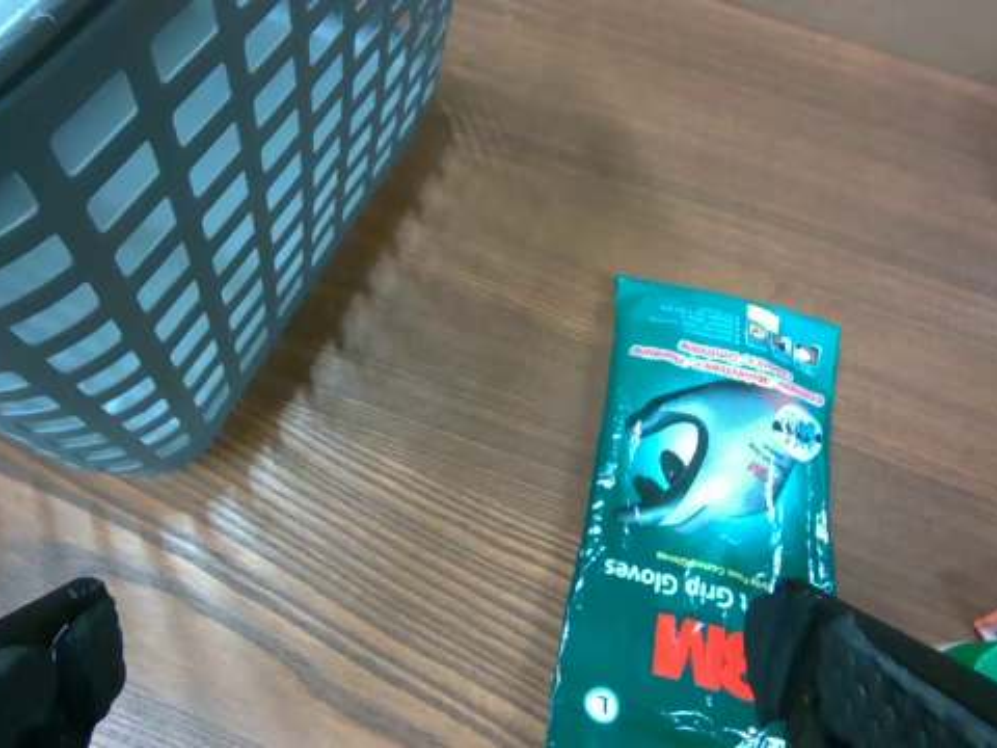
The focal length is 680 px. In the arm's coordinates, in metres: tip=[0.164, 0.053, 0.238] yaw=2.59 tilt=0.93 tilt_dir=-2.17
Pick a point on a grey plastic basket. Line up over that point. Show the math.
Grey plastic basket: pixel (92, 208)
Going straight down, the gripper lands at: (407, 690)
Error right in the picture ≈ -0.088 m
Error up in the picture ≈ 0.102 m
Picture right, in the arm's axes = (cos(yaw), sin(yaw)) = (cos(2.59), sin(2.59)) = (-0.852, 0.524)
Picture up, in the arm's axes = (-sin(yaw), cos(yaw)) = (-0.524, -0.852)
Move = error right · picture right + error up · picture up = -0.088 · (-0.852, 0.524) + 0.102 · (-0.524, -0.852) = (0.022, -0.133) m
New position = tip + move = (0.164, 0.053) + (0.022, -0.133) = (0.186, -0.080) m
Distance to move = √(0.022² + (-0.133)²) = 0.135 m
Lined up before moving (within 0.02 m)? 0.135 ≥ 0.02, so no
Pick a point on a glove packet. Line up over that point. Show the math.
Glove packet: pixel (713, 499)
Going straight down, the gripper lands at: (407, 690)
Error right in the picture ≈ 0.160 m
Error up in the picture ≈ 0.093 m
Picture right, in the arm's axes = (cos(yaw), sin(yaw)) = (cos(2.59), sin(2.59)) = (-0.852, 0.524)
Picture up, in the arm's axes = (-sin(yaw), cos(yaw)) = (-0.524, -0.852)
Move = error right · picture right + error up · picture up = 0.160 · (-0.852, 0.524) + 0.093 · (-0.524, -0.852) = (-0.185, 0.005) m
New position = tip + move = (0.164, 0.053) + (-0.185, 0.005) = (-0.021, 0.058) m
Distance to move = √((-0.185)² + 0.005²) = 0.185 m
Lined up before moving (within 0.02 m)? 0.185 ≥ 0.02, so no
